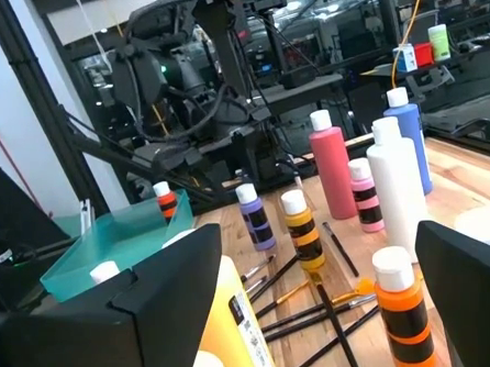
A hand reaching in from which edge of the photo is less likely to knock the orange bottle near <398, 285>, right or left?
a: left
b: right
a: left
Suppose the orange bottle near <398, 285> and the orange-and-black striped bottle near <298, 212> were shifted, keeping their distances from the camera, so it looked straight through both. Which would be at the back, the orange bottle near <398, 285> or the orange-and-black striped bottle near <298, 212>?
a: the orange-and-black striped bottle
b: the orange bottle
a: the orange-and-black striped bottle
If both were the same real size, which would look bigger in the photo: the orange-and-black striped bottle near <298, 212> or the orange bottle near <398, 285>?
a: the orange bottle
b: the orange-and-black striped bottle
a: the orange bottle
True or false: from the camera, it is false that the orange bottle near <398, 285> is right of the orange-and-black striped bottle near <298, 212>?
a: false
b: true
a: false
